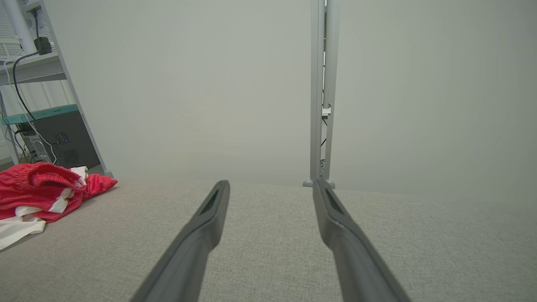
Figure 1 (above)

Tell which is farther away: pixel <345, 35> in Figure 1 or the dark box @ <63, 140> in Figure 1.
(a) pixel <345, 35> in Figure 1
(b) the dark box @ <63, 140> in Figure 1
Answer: b
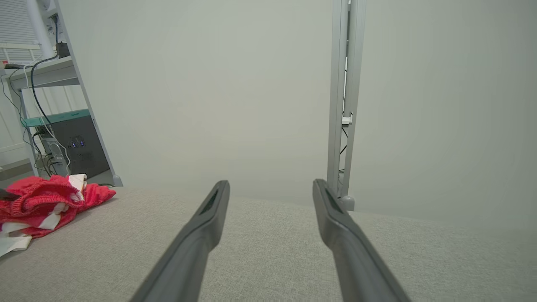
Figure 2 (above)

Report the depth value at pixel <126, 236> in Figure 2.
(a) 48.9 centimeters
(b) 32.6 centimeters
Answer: b
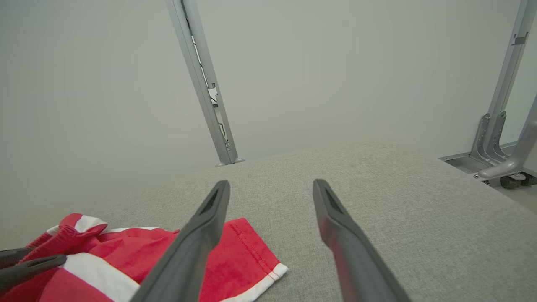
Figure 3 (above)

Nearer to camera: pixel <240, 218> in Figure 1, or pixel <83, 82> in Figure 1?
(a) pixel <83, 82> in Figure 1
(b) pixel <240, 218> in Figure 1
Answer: b
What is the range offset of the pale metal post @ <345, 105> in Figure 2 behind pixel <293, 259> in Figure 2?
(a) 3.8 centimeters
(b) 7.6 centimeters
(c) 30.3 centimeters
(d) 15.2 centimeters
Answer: c
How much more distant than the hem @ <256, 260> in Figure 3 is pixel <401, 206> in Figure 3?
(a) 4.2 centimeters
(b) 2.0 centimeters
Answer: a
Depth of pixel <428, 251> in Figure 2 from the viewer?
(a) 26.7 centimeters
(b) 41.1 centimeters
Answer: a
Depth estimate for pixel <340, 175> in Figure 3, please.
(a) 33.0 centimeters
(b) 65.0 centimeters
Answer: a
